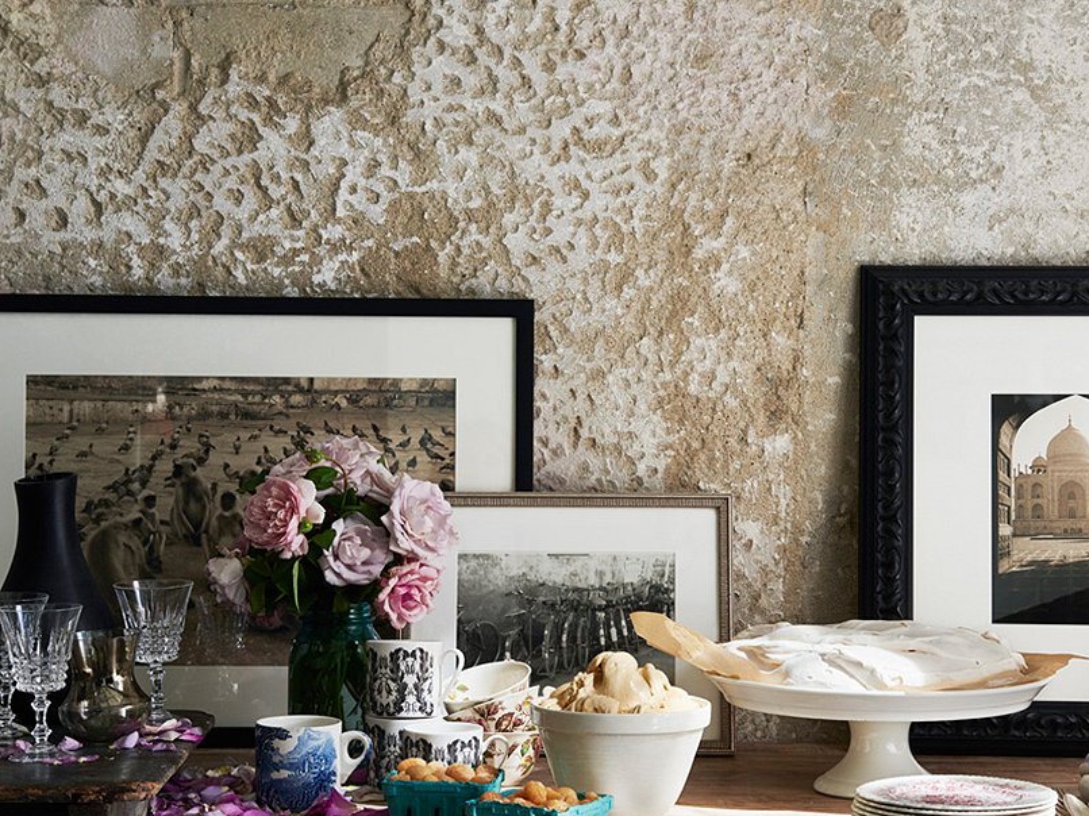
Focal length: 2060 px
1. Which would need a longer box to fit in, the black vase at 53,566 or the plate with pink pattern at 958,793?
The black vase
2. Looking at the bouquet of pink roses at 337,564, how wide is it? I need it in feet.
About 0.7 ft
